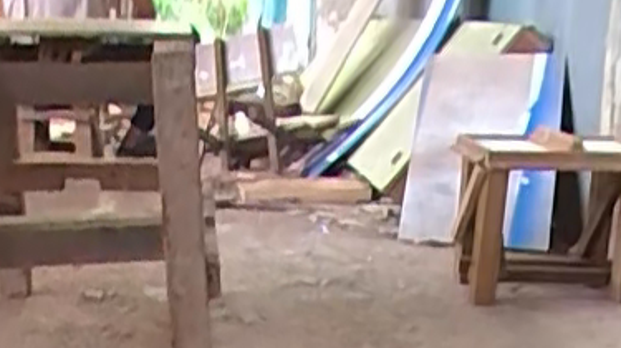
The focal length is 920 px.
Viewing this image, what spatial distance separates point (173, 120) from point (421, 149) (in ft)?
4.524

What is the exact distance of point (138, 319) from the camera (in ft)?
5.472

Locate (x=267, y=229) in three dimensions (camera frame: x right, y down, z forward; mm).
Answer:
(-123, 158, 2612)

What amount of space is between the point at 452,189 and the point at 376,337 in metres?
0.918

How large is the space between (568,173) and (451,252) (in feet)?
1.157

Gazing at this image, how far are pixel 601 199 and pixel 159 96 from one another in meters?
1.148

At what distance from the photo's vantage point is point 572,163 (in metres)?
1.865

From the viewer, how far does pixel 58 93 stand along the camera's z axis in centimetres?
153.8

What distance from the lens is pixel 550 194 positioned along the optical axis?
2054 mm

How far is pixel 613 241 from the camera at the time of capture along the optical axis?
2040 mm

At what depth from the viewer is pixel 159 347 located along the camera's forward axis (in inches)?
62.71

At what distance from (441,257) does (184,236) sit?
94.2cm

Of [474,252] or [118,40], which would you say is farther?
[474,252]

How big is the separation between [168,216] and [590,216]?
1162 millimetres

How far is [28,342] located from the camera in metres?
1.566

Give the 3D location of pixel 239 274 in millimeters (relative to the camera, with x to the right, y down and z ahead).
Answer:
(-155, 218, 1994)

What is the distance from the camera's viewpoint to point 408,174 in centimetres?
256.5

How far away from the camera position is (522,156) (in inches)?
72.26

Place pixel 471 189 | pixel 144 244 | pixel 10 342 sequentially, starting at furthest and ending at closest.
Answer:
pixel 471 189
pixel 10 342
pixel 144 244

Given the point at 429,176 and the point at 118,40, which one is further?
the point at 429,176

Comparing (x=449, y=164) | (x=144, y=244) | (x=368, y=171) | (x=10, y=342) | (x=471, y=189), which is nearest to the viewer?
(x=144, y=244)

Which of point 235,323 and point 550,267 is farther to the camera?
point 550,267

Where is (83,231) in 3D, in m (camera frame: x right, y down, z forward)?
(-0.324, 0.082, 1.308)
